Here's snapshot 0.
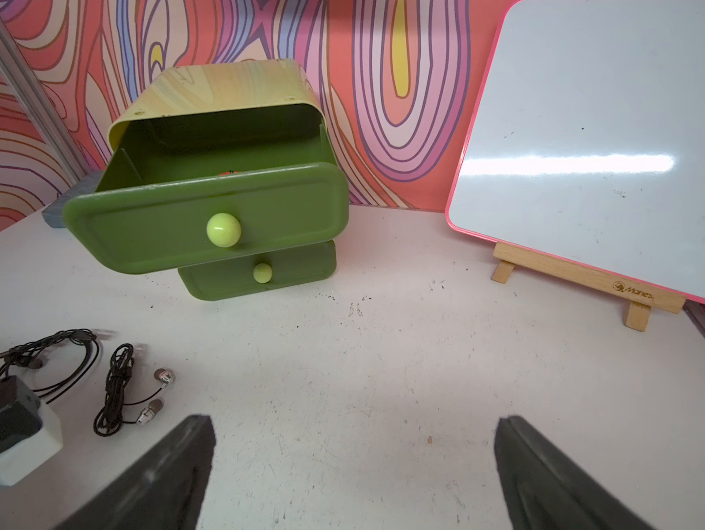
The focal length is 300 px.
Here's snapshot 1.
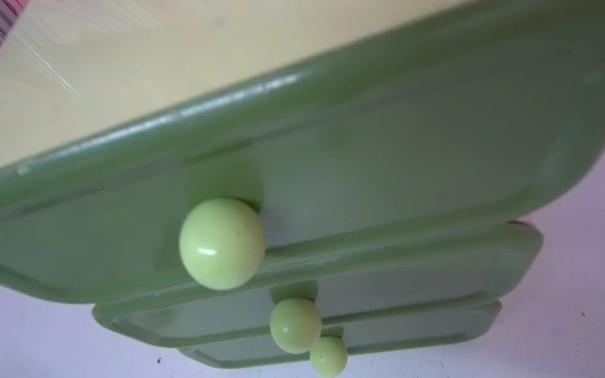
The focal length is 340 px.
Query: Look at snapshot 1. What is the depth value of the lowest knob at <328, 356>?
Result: Approx. 201 millimetres.
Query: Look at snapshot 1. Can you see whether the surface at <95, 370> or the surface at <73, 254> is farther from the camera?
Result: The surface at <95, 370>.
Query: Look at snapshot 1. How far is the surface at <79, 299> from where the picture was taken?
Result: Approx. 131 millimetres.
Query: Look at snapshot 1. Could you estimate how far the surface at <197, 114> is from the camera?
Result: Approx. 72 millimetres.
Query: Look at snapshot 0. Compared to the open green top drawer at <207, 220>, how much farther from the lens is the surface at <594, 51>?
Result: Approx. 98 millimetres.
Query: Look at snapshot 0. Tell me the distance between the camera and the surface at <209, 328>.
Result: Approx. 388 millimetres.
